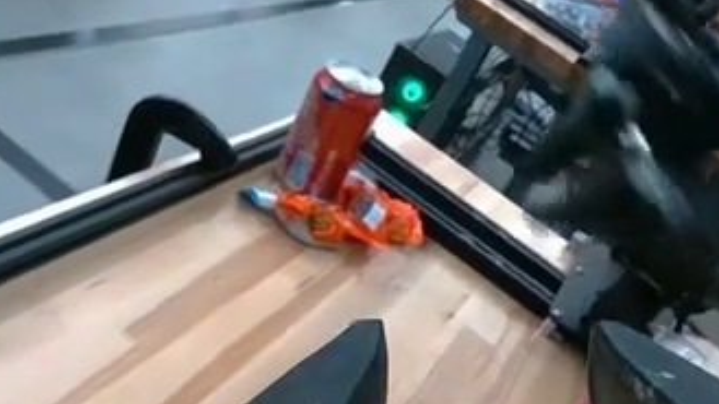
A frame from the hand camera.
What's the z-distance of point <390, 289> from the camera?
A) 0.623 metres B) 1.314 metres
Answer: A
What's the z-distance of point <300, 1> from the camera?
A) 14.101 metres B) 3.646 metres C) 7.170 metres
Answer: B
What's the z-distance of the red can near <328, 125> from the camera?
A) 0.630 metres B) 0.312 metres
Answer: A
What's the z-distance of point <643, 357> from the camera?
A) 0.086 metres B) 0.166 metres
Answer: A
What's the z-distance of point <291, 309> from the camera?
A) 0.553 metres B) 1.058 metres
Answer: A
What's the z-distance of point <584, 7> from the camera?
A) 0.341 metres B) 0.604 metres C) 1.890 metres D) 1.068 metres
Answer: C
